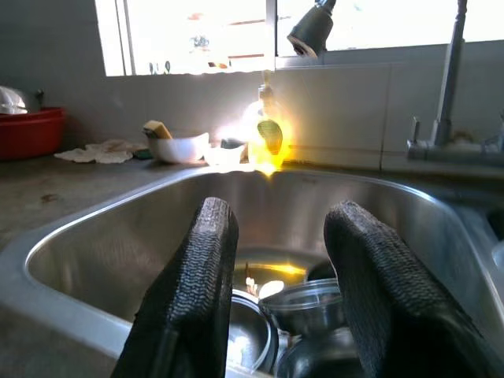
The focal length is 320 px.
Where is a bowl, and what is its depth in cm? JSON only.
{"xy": [177, 150], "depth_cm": 67.8}
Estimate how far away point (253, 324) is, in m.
0.424
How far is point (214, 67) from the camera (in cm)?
83.9
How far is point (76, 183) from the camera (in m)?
0.572
